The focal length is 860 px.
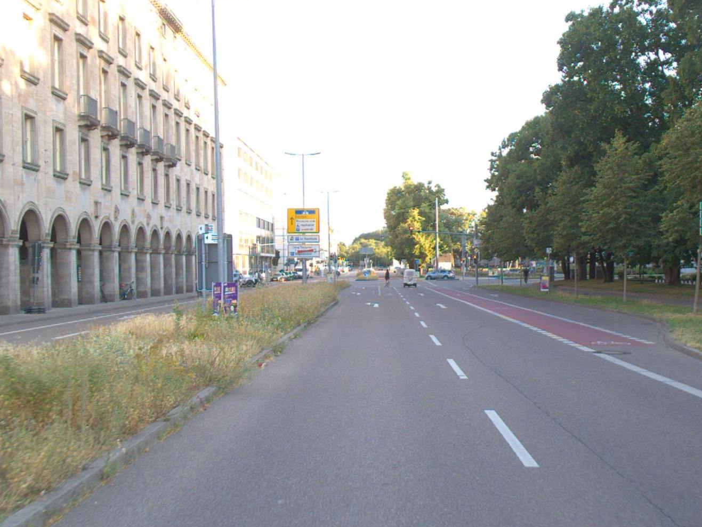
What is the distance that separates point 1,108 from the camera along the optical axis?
1457 inches

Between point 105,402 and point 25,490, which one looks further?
point 105,402

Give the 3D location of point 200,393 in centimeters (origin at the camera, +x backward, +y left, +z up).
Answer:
(-1021, 177, -146)

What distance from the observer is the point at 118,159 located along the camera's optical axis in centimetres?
5324

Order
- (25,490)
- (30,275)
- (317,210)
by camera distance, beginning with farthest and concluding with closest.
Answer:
(317,210), (30,275), (25,490)

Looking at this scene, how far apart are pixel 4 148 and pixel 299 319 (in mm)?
20254

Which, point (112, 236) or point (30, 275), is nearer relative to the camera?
point (30, 275)

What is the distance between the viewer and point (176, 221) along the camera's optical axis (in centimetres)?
6813

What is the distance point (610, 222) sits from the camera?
37781mm

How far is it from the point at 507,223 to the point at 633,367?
177 feet

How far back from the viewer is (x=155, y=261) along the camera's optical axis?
6328 cm

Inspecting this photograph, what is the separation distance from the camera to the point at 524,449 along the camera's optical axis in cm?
765

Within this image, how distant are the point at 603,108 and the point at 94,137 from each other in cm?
2949

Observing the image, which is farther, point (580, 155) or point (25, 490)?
point (580, 155)

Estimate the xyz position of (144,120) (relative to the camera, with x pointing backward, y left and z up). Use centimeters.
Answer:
(-5941, 1400, 926)

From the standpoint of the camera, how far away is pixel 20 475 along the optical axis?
558cm

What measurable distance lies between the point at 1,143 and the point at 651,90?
115 ft

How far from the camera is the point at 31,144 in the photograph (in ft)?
134

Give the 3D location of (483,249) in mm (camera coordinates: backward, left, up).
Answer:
(-78091, -12060, 1230)

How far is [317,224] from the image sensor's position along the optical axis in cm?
5343

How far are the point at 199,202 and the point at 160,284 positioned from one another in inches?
604

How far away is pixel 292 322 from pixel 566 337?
7493mm

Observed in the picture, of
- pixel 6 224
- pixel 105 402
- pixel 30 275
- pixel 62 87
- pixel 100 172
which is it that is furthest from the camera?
pixel 100 172
